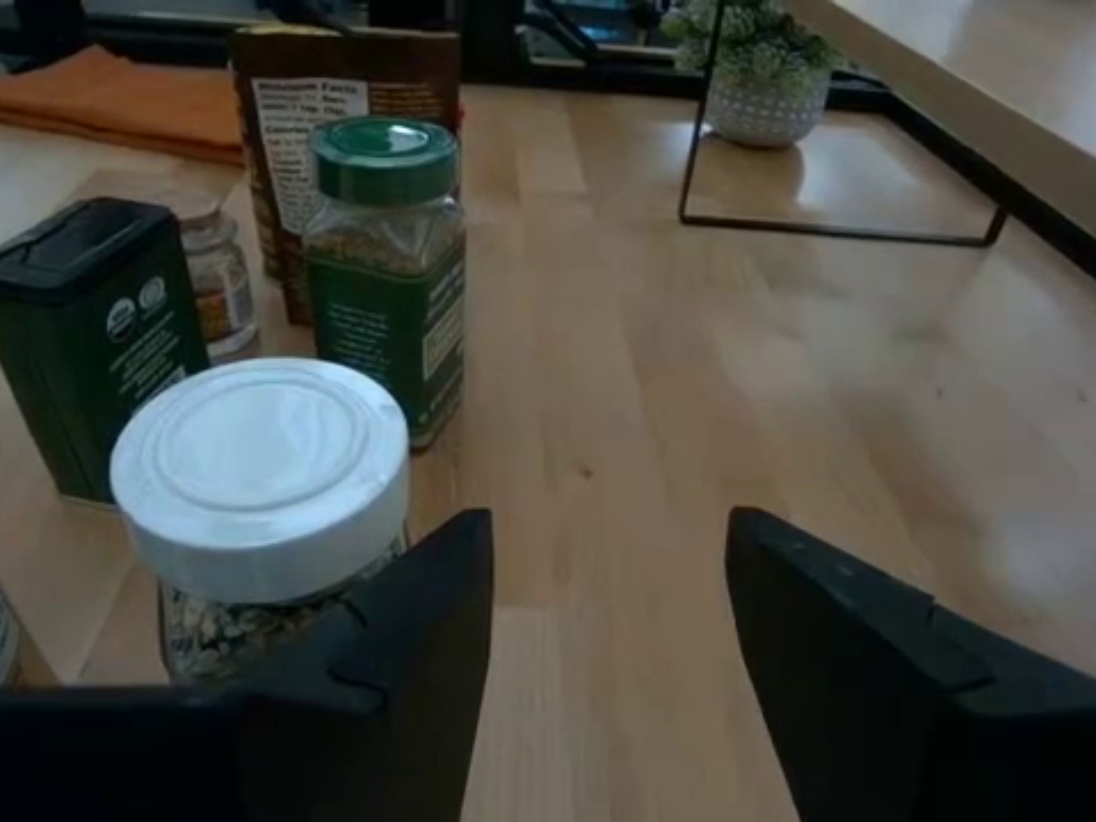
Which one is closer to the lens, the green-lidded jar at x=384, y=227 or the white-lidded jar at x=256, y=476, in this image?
white-lidded jar
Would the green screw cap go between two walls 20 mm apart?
no
